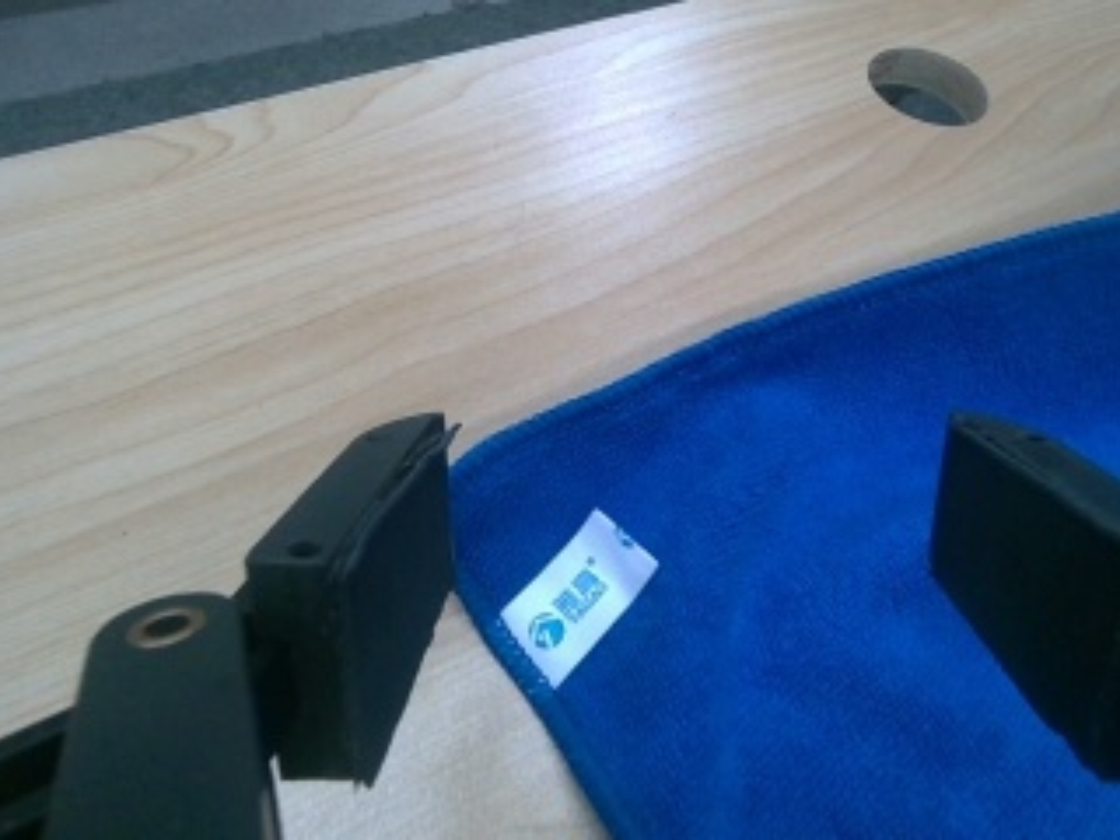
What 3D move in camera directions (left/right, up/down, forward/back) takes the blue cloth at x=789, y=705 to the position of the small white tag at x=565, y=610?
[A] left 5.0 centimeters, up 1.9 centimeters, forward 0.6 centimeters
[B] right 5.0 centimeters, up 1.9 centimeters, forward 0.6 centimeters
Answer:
A
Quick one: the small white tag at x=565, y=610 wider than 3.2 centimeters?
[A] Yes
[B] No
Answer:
B
